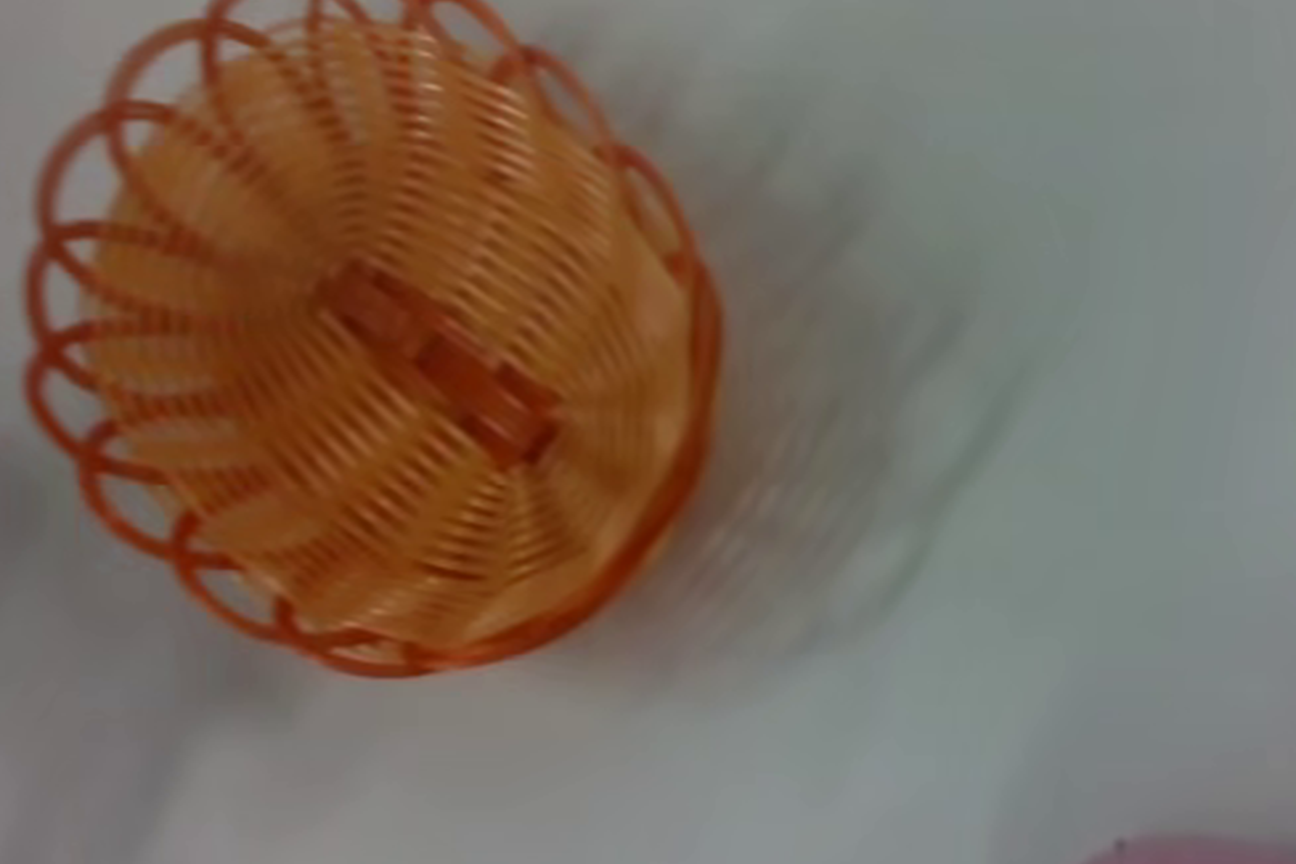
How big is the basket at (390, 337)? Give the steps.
Actual size ≈ 13.8 cm
Opposite edges: (178, 570), (571, 76)
Size in pixels = sqrt((571 - 178)^2 + (570 - 76)^2) = 631 px
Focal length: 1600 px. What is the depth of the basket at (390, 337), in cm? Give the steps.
Depth = focal length * actual size / size in pixels = 1600 * 13.8 / 631 = 35.0 cm
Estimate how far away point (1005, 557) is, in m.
0.291
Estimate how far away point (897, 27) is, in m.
0.336
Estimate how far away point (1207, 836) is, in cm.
26.2
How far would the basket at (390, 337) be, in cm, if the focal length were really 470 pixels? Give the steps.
Depth = focal length * actual size / size in pixels = 470 * 13.8 / 631 = 10.3 cm
